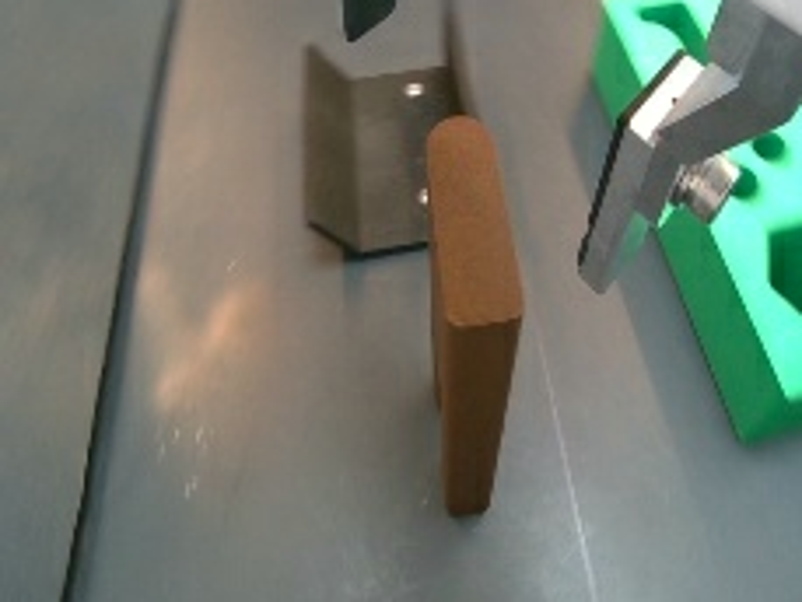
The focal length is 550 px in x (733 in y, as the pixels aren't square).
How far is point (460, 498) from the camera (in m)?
0.260
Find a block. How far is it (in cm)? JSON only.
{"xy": [478, 295], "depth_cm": 16.2}
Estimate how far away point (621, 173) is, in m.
0.111
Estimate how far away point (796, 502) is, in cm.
27.9
